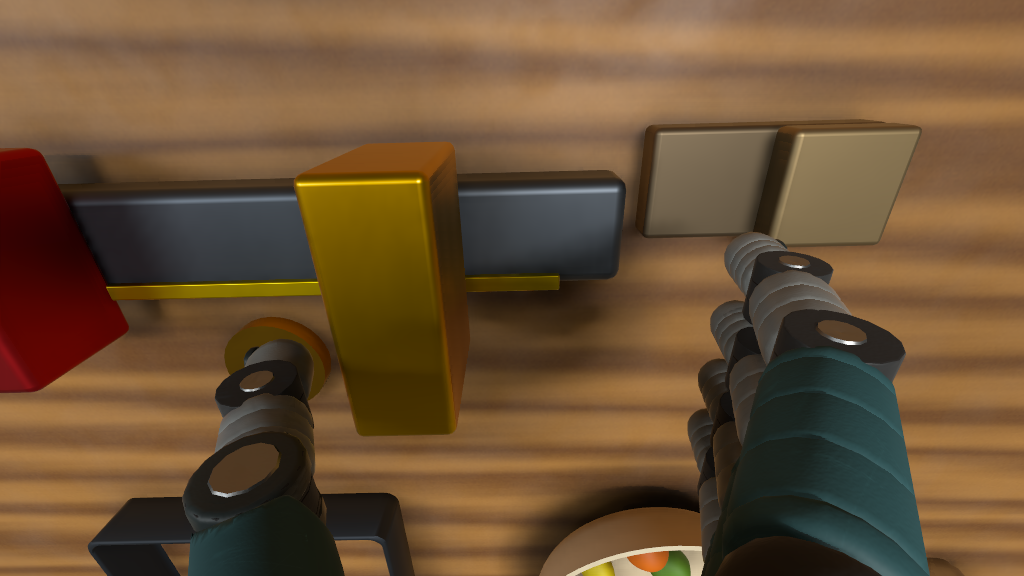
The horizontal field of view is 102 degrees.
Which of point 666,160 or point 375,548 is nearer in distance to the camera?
point 666,160

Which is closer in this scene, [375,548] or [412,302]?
[412,302]

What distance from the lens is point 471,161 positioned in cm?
20.0

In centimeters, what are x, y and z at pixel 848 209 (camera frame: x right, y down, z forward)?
(14.2, -3.3, 17.7)

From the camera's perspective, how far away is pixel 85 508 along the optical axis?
310mm

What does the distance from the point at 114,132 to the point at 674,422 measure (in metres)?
0.34

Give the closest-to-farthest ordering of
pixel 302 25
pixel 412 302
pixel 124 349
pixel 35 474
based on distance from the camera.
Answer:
pixel 412 302 < pixel 302 25 < pixel 124 349 < pixel 35 474

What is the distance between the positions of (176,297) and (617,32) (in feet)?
0.77

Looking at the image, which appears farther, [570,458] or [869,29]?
[570,458]

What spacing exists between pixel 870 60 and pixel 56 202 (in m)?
0.35

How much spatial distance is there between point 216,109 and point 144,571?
1.154ft

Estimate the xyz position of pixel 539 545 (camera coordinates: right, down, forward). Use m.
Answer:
(0.022, 0.203, 0.332)

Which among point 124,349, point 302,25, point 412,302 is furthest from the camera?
point 124,349

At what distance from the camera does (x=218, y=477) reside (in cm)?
8.6

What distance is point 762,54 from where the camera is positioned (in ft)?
0.59

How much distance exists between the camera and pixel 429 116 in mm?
191

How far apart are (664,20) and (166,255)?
246mm

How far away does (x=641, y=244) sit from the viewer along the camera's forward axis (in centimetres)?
21.9

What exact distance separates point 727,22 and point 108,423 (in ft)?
1.36

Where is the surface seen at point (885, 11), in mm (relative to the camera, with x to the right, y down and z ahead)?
(155, -115, 174)

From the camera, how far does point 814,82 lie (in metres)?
0.19

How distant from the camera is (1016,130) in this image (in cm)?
19.5

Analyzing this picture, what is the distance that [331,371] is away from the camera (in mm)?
255
